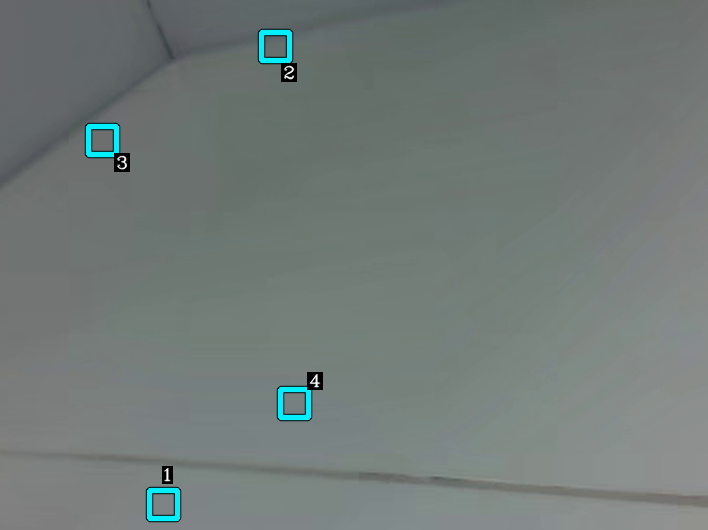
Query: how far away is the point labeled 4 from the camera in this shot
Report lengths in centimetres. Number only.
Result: 51.0
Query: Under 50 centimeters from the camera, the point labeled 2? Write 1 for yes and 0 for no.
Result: 0
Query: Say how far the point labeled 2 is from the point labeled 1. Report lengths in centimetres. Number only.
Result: 68.7
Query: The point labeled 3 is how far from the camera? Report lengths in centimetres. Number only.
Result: 102.9
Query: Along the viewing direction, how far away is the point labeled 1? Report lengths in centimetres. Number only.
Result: 47.7
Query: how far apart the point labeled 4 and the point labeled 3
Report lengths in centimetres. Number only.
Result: 58.2
